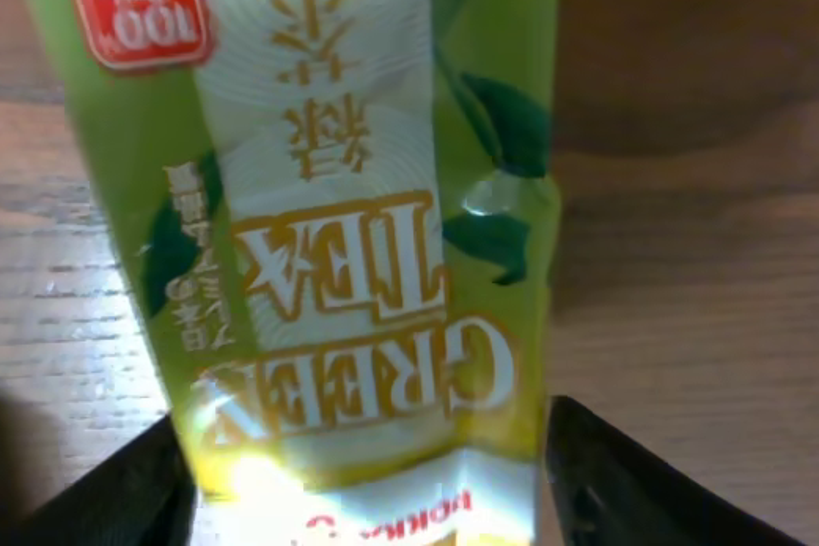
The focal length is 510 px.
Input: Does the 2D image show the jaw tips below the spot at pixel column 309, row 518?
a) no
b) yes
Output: a
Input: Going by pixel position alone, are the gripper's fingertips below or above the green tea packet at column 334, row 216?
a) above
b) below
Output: b
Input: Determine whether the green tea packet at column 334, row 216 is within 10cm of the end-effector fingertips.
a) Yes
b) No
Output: a
